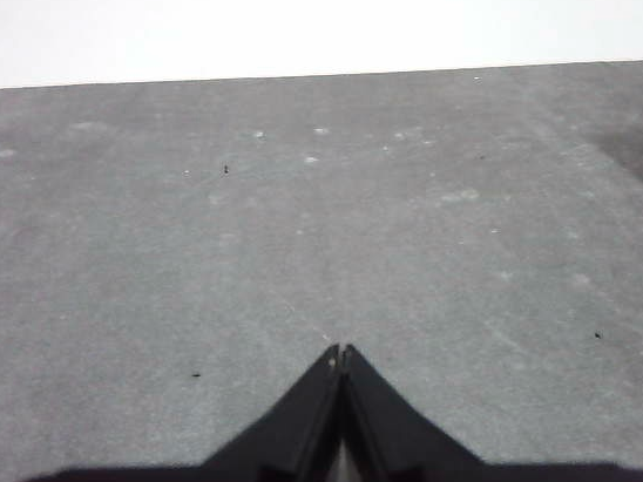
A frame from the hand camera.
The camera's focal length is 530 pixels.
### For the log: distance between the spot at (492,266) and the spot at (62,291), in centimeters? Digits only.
27.0

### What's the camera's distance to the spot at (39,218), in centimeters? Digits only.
40.7

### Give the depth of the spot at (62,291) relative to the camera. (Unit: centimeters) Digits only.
33.3

